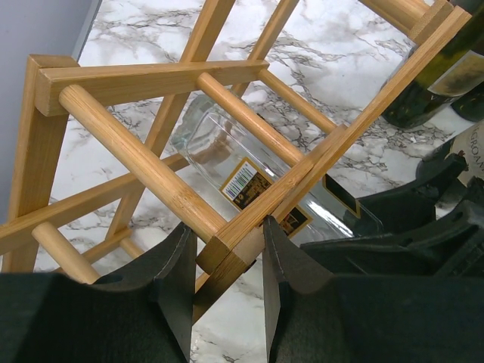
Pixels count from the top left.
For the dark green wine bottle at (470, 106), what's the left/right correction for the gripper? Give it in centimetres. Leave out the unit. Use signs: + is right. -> 29.4
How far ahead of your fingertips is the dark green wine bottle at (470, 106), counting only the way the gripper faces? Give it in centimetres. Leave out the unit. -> 23.5
